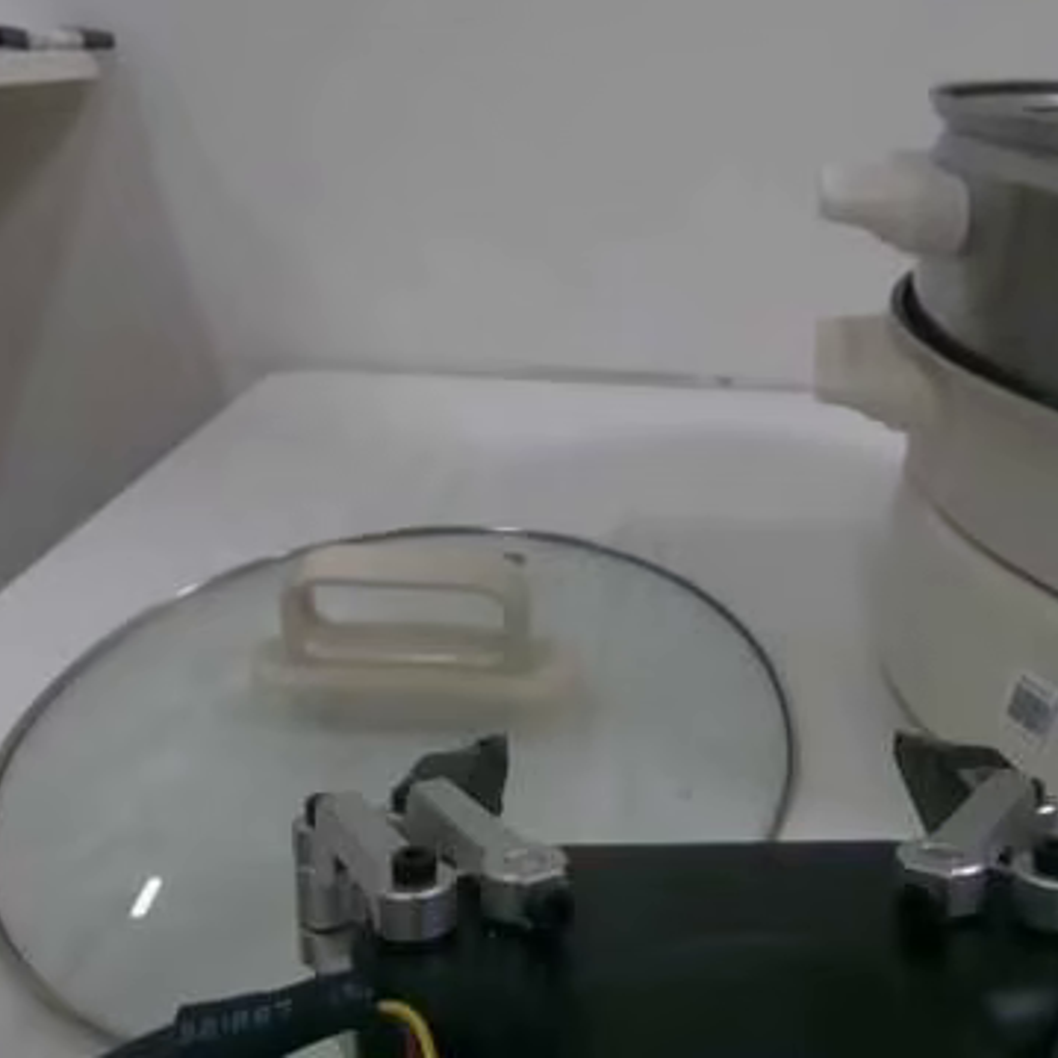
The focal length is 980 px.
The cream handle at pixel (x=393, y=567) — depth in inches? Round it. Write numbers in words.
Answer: Thirteen inches
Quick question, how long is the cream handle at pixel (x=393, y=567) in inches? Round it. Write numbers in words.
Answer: Three inches
